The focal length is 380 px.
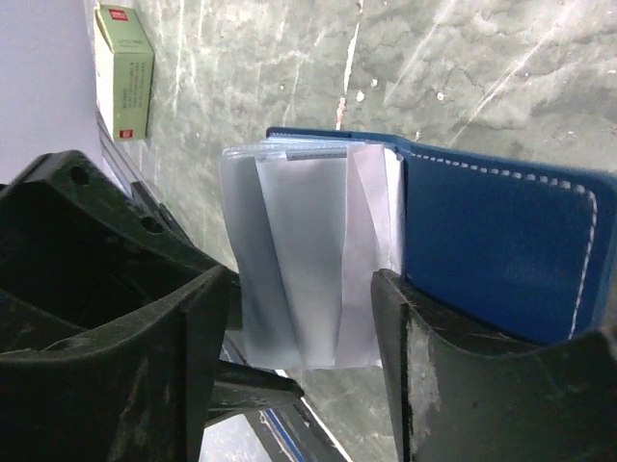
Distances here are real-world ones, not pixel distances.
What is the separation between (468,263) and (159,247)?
0.391ft

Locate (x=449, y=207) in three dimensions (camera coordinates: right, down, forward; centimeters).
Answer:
(3.5, -0.5, 9.8)

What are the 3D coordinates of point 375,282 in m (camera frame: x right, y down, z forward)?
(0.022, 0.020, 0.140)

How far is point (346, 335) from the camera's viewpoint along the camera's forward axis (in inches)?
5.97

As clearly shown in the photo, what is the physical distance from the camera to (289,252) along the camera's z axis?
0.472 feet

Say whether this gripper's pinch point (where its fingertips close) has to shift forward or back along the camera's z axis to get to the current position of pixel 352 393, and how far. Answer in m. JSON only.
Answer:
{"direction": "forward", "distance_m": 0.053}

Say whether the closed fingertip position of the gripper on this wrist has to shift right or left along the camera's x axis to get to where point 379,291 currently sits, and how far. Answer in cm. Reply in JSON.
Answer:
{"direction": "right", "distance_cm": 2.5}

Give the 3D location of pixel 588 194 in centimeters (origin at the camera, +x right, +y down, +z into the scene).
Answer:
(5.2, -0.6, 7.1)

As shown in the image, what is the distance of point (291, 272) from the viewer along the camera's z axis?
0.481 feet

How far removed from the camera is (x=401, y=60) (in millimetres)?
126

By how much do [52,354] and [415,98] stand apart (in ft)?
0.39

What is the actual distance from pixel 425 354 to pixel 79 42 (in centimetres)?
61.8

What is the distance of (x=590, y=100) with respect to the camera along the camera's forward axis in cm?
8.8

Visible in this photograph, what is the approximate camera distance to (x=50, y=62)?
50.6cm

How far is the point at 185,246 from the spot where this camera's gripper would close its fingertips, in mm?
55

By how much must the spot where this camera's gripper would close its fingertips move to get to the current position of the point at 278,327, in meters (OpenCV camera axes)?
(-0.013, 0.025, 0.009)

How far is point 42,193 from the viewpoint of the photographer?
136 millimetres

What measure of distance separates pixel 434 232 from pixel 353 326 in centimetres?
6.1

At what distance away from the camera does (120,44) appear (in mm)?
302

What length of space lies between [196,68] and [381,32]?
0.17m

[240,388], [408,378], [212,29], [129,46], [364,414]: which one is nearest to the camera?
[408,378]

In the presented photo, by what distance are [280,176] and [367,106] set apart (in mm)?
43

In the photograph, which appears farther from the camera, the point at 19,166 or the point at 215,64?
the point at 19,166

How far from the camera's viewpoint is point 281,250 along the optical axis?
5.68 inches

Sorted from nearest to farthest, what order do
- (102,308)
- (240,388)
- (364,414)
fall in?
(240,388)
(102,308)
(364,414)

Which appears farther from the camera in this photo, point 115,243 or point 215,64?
point 215,64
